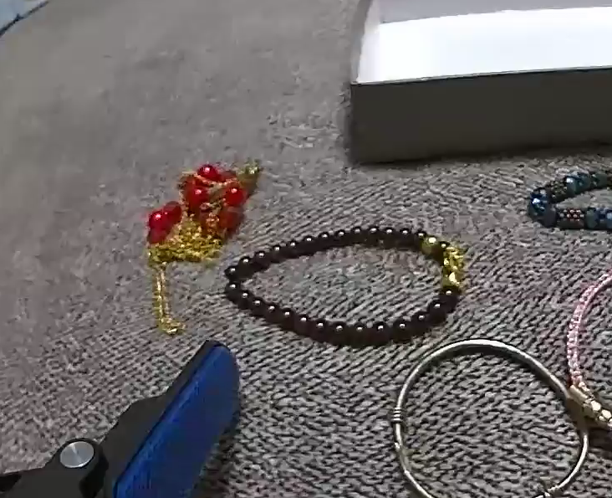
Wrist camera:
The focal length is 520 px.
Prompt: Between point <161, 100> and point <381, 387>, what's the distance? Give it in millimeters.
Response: Approximately 247 mm

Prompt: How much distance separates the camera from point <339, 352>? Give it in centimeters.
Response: Approximately 13.9 cm

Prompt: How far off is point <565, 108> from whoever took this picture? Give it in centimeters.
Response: Approximately 17.4 cm

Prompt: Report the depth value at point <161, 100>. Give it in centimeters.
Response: Approximately 30.9 cm

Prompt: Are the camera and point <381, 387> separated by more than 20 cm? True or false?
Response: False

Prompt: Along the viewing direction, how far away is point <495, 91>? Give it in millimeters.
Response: Approximately 174 mm

